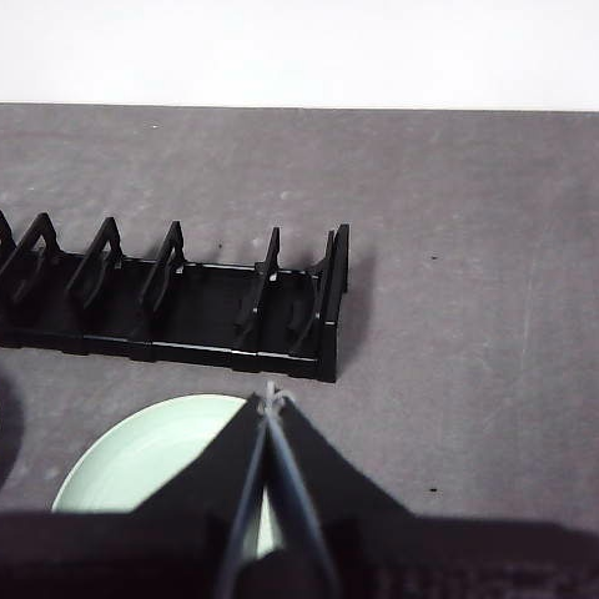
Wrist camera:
Which side would I find the green plate seen at 140,469 on relative to my fingers, left or right? Answer in a sentence.
=> In this image, the green plate seen at 140,469 sits on the gripper's left.
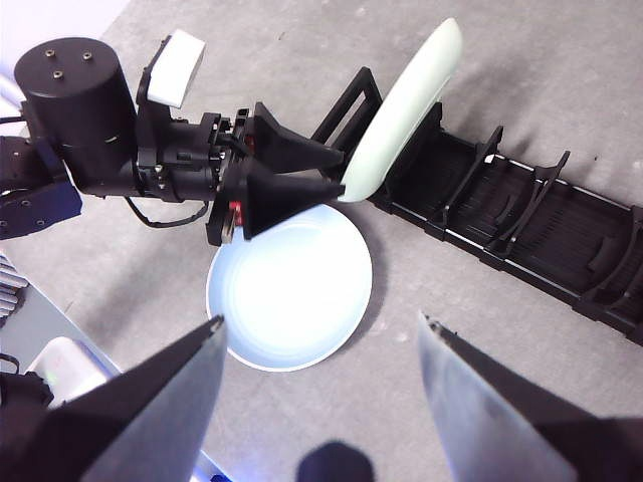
Which side would I find the blue plate seen at 292,291 on relative to my fingers, left or right? Answer in a sentence.
=> In this image, the blue plate seen at 292,291 sits on the gripper's left.
